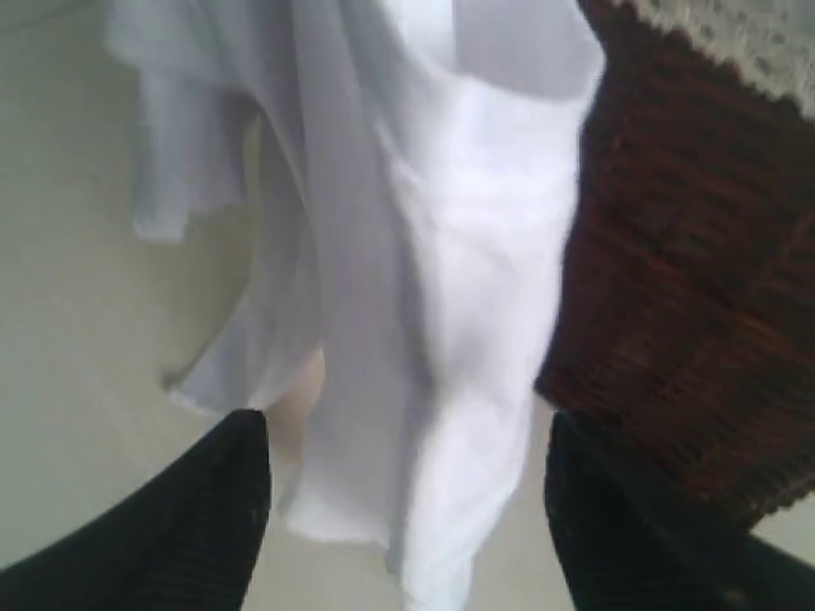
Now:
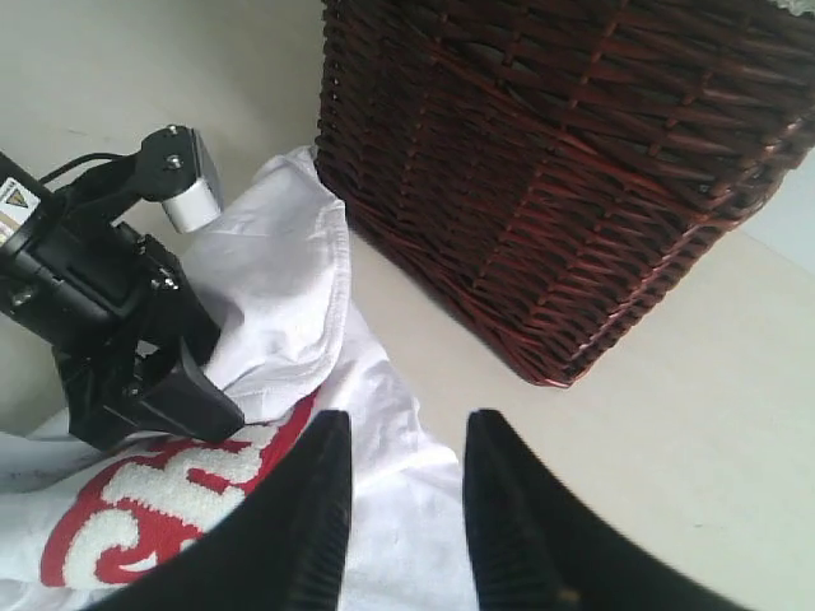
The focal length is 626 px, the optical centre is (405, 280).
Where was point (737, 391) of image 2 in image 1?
out of view
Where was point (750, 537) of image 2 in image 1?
out of view
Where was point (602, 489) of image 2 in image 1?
out of view
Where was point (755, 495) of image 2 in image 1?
out of view
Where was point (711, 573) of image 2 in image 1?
out of view
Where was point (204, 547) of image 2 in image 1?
on the gripper
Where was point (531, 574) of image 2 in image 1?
on the gripper
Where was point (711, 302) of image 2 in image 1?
out of view
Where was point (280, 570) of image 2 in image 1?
on the gripper
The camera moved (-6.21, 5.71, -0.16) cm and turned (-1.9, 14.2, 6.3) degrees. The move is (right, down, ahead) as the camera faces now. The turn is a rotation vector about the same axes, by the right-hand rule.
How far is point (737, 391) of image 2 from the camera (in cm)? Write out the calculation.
Same point in image 1: out of view, so can't triangulate
Depth ≈ 51.3 cm
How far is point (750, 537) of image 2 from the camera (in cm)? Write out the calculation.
Same point in image 1: out of view, so can't triangulate
Depth ≈ 44.3 cm
